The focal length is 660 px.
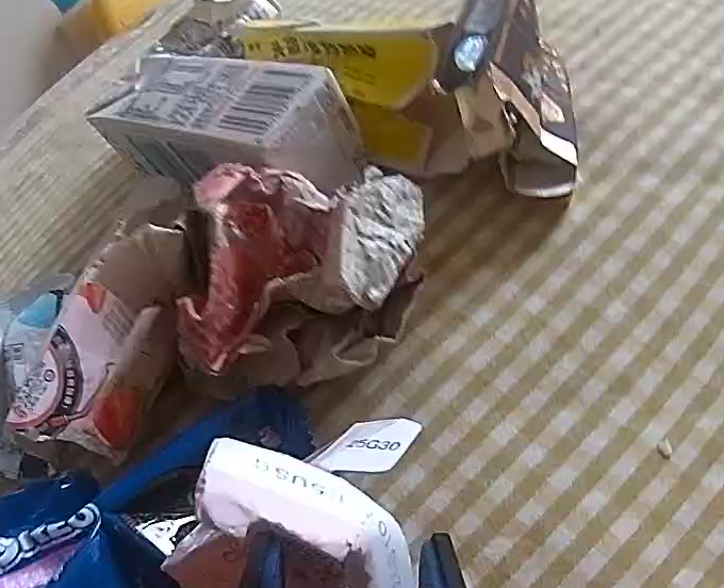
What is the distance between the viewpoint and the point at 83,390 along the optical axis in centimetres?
17.8

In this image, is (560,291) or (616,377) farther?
(560,291)

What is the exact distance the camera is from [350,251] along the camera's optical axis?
159mm

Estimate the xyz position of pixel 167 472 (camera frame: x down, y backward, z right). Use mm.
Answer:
(43, -153, -48)

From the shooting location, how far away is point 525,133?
0.646 feet

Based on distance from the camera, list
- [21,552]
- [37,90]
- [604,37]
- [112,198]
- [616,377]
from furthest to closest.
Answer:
[37,90], [112,198], [604,37], [616,377], [21,552]

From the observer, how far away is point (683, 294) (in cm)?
17.3

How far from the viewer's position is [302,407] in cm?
18.6

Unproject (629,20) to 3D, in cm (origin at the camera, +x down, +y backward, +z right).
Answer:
(-12.3, -25.3, 11.5)

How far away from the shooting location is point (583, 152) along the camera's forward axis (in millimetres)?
215

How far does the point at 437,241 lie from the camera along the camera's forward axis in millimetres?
214

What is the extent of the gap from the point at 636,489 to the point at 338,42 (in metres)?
0.181

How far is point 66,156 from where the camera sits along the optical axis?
1.120ft

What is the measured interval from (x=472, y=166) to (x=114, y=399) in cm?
14.2

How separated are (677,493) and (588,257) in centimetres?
7.7

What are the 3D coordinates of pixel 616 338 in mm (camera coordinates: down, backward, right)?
(11, -172, 71)

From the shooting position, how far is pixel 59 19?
0.706m

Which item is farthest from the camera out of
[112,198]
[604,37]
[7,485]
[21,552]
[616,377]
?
[112,198]

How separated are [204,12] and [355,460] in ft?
0.800

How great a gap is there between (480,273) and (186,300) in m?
0.089

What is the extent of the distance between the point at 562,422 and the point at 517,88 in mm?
101

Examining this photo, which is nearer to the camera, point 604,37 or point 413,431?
point 413,431
